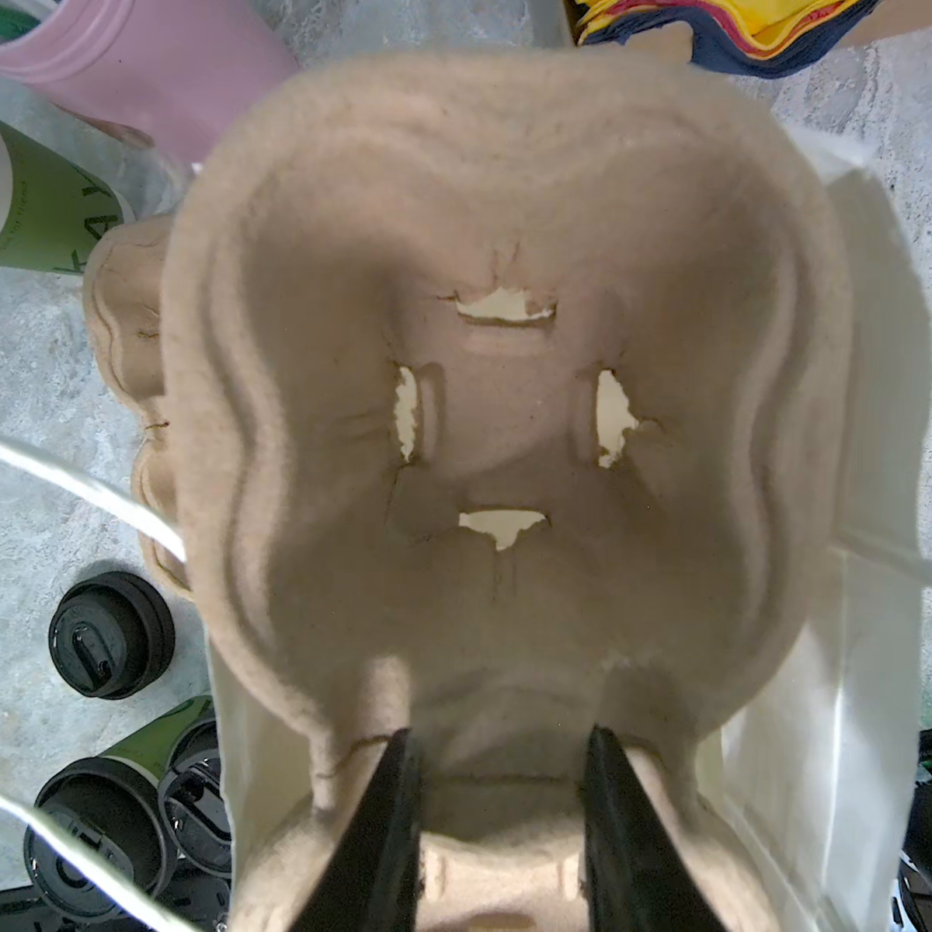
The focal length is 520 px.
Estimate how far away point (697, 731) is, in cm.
8.7
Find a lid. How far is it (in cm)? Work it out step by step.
Pixel: (111, 635)
Edges: (52, 661), (169, 611)
Span in pixels = sqrt((169 - 52)^2 + (661 - 611)^2) = 127 px
Physical span: about 9.0 cm
Depth = focal length * physical span / span in pixels = 520 * 9.0 / 127 = 36.9 cm
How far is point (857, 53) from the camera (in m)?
0.305
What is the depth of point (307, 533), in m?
0.094
